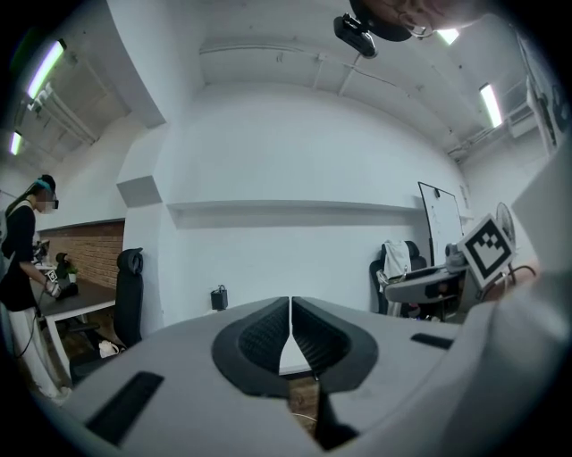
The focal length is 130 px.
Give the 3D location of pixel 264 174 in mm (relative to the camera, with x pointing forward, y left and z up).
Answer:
(890, 152, 369)

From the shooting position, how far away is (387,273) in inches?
36.43

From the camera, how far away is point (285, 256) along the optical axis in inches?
38.43

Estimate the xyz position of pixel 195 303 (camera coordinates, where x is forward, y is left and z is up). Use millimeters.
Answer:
(804, 676, -565)

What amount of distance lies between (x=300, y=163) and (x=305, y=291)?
3.131 feet

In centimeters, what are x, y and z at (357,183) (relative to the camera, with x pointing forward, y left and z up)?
(98.9, -56.4, 35.8)

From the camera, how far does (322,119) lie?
1085 mm

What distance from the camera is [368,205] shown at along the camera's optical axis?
1.036 m

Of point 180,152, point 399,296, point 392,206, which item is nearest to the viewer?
point 399,296

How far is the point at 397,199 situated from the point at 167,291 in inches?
78.23

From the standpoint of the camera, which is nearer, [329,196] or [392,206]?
[329,196]

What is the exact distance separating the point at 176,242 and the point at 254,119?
1.209 meters

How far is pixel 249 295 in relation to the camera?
883mm

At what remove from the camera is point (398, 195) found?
1049 mm

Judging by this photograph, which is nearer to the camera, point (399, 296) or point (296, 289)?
point (399, 296)

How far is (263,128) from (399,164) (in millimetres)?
1452

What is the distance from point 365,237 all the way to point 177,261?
1560 millimetres

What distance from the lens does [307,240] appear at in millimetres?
1024

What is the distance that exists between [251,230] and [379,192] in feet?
3.634

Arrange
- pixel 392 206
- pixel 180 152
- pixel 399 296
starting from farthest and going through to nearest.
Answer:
pixel 392 206 > pixel 180 152 > pixel 399 296

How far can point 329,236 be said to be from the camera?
3.467ft

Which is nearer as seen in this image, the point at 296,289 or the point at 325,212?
the point at 296,289

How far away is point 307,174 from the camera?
935mm
